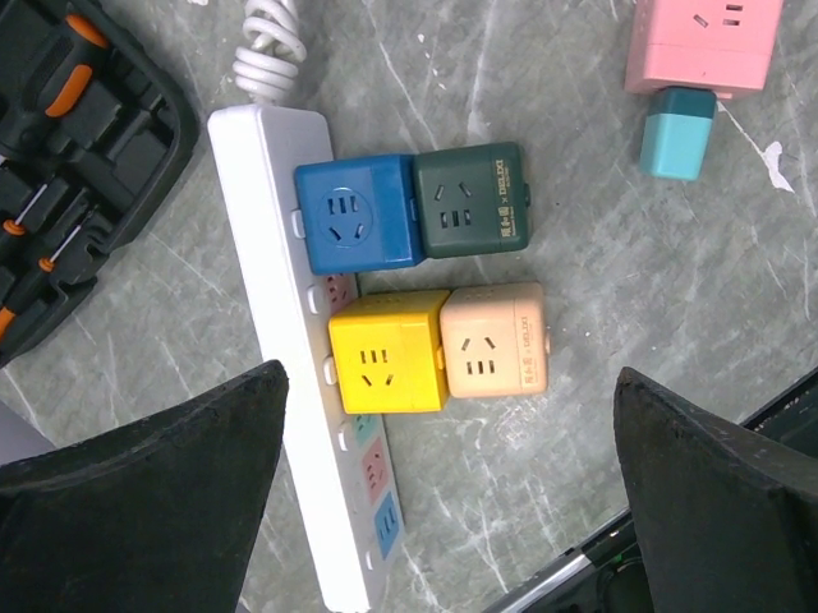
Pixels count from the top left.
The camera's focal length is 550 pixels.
(1) To tow the teal plug closer to the centre of the photo, which side of it should the rope be tied to, right or left?
a) right
b) left
Solution: b) left
(2) If this photo were printed on thin paper and viewed from the printed side, on which side would the pink cube-shaped socket block at pixel 702,38 be: left or right?
a) left
b) right
Solution: b) right
(3) Suppose the picture were reflected as in a mirror. Where would the teal plug sit relative to the gripper, left or right?
a) right
b) left
Solution: b) left
(4) To bring the pink cube-shaped socket block at pixel 702,38 and the gripper together by moving only the pink cube-shaped socket block at pixel 702,38, which way should it go in the camera view: left or right?
a) left
b) right
Solution: a) left
